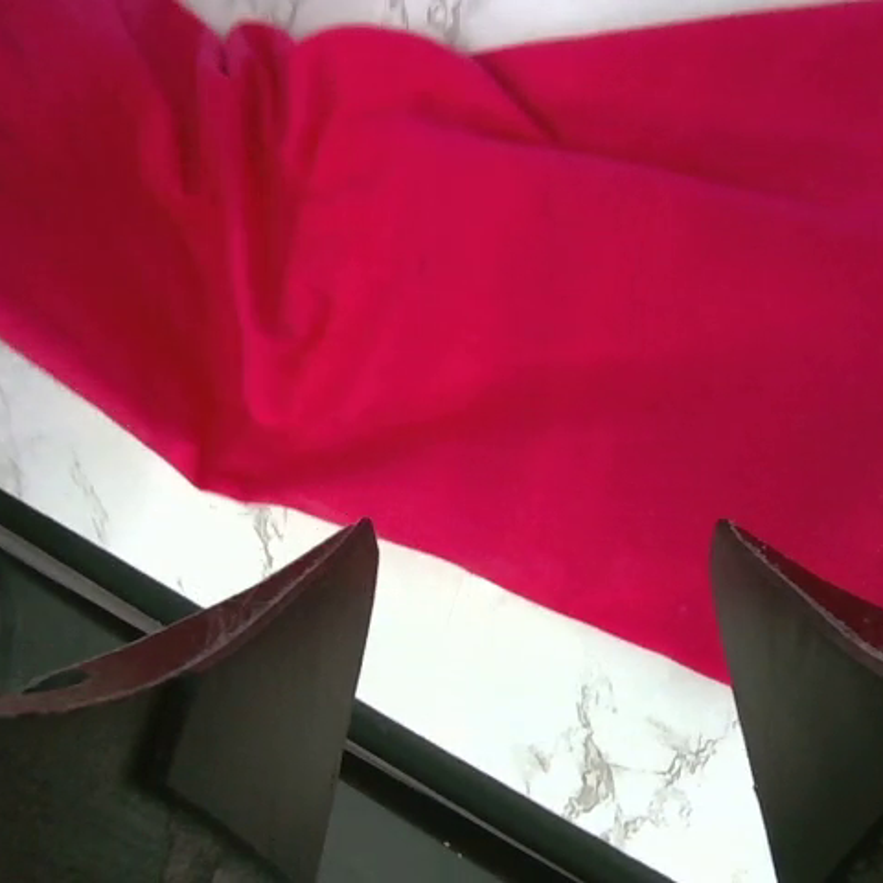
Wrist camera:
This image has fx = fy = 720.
Distance from the claw tips to the crimson cloth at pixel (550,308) is estimated at 4.4 inches.
